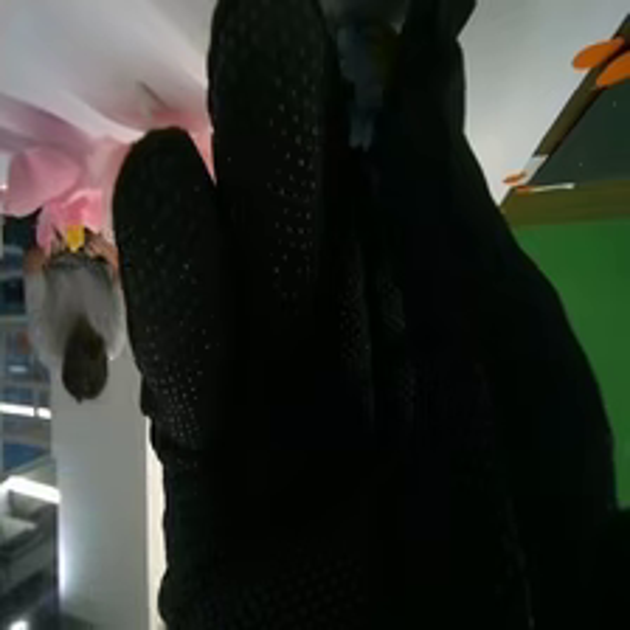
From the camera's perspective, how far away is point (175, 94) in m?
0.120

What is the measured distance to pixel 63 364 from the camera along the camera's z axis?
170.7 cm

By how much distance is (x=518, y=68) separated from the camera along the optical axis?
11.2 cm

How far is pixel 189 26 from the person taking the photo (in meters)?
0.093

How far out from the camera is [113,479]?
2.727m

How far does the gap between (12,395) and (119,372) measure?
185.3 cm

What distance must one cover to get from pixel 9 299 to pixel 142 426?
2197mm

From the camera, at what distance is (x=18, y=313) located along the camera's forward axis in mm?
3495

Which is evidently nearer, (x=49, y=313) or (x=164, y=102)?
(x=164, y=102)

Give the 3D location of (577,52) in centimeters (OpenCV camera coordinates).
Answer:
(8.6, -4.9, 10.5)

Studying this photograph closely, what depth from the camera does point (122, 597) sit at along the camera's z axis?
106.27 inches

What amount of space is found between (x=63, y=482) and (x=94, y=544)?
17.52 inches

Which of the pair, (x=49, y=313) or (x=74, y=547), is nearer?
(x=49, y=313)

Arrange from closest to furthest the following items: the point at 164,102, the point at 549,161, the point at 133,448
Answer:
1. the point at 164,102
2. the point at 549,161
3. the point at 133,448

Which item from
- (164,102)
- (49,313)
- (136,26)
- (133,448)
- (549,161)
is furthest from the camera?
(133,448)

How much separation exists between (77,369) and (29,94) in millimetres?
1984

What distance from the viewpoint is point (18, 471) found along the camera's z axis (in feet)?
11.329

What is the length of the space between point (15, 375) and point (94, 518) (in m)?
1.688

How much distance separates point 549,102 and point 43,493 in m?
4.612

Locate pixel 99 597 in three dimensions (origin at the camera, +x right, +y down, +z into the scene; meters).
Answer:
(-1.899, 1.393, 2.739)

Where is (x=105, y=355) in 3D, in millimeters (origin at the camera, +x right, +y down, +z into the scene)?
(-1214, 137, 1801)

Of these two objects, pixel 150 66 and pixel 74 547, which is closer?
pixel 150 66

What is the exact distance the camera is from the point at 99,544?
2749 mm
